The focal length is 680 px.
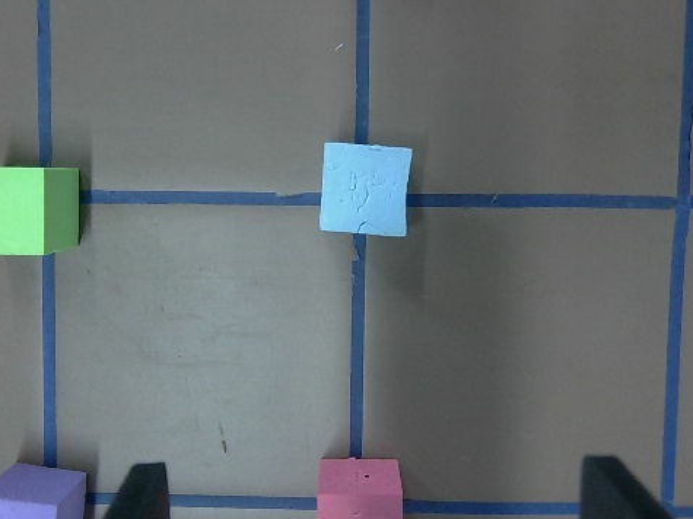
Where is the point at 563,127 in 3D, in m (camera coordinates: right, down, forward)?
(0.162, -0.099, 0.509)

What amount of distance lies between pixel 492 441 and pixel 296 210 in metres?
0.234

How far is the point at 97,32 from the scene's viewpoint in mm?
497

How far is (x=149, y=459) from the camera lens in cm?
53.5

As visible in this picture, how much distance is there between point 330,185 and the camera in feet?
1.493

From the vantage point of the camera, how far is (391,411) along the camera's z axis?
0.532m

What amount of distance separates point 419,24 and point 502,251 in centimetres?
18.2

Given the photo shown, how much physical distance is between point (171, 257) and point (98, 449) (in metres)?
0.164

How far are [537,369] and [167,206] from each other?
0.310 m

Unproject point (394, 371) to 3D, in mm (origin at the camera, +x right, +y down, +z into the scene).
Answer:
(37, 86, 528)

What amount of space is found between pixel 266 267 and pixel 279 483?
0.560 ft

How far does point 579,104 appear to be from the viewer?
508 millimetres

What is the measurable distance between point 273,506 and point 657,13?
1.555ft

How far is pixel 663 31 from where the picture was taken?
1.648ft

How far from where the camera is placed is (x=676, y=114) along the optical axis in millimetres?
509

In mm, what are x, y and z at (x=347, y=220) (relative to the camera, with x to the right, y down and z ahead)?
(1, -26, 457)

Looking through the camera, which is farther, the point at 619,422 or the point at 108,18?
the point at 619,422

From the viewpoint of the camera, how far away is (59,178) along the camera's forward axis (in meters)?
0.473

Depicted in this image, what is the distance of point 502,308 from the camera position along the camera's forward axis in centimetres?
52.4

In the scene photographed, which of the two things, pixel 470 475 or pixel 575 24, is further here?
pixel 470 475
